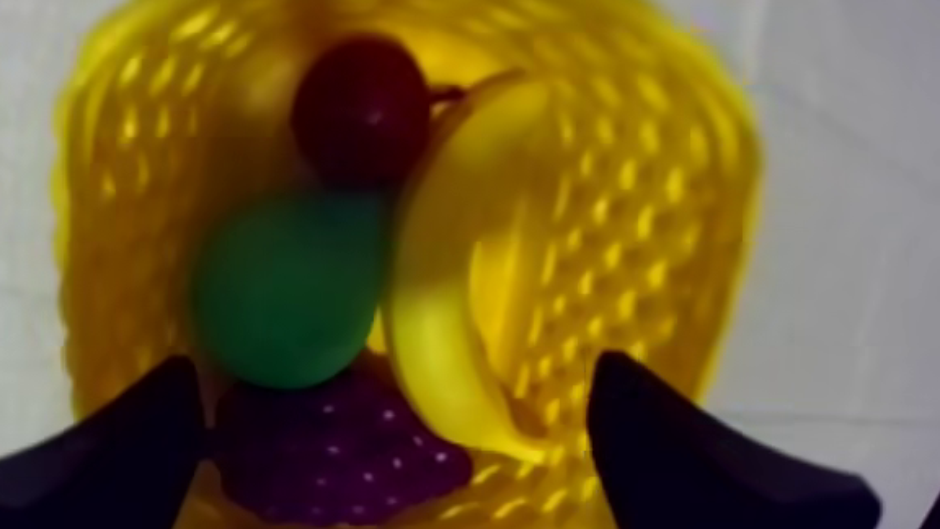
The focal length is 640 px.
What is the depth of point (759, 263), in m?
0.29
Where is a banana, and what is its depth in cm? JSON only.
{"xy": [446, 376], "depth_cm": 22.0}
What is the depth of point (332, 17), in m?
0.18
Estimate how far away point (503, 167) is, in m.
0.23
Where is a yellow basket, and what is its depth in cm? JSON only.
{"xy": [177, 146], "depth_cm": 17.2}
